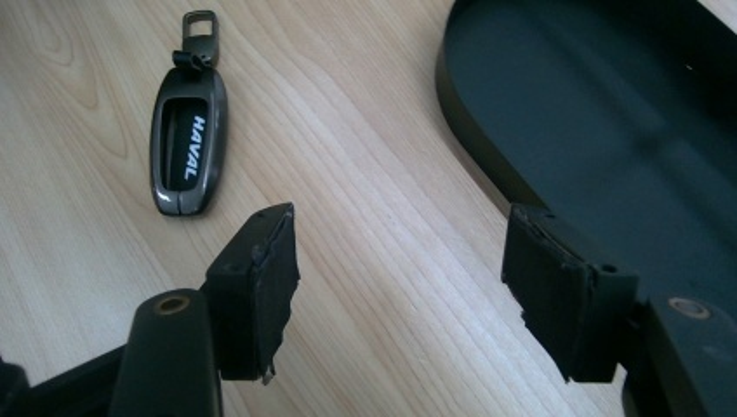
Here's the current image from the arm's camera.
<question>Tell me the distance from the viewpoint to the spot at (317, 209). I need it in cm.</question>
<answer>21.3cm</answer>
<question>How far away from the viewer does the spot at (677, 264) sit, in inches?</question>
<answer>8.2in</answer>
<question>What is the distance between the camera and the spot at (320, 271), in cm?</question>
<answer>20.4cm</answer>
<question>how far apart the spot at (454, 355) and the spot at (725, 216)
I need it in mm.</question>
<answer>176mm</answer>
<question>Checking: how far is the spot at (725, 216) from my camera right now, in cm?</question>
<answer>21.5cm</answer>
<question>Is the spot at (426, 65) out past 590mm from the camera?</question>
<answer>No</answer>
